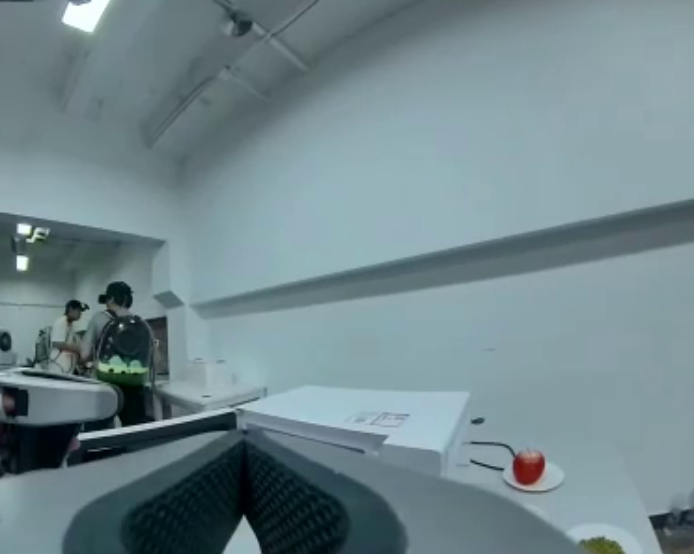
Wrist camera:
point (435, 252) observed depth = 1.514 m.
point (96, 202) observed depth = 1.792 m.
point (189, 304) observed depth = 2.436 m.
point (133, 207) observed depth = 2.130 m.
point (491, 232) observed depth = 1.381 m.
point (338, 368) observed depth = 1.817 m.
